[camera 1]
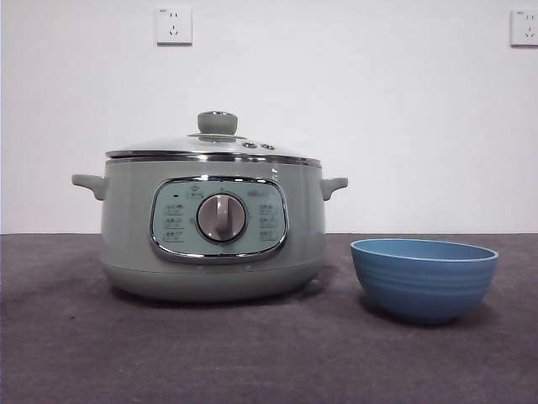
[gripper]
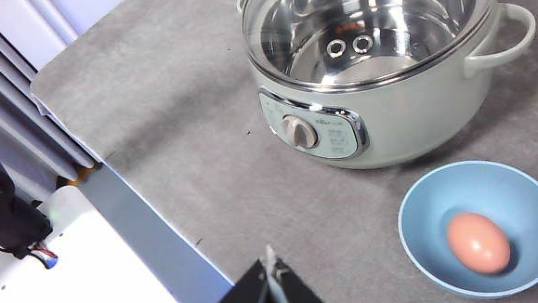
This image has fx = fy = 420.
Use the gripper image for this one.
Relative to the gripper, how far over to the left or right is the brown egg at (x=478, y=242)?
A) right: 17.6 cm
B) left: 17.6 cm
A)

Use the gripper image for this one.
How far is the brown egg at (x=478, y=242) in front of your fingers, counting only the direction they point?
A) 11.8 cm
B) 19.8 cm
B)

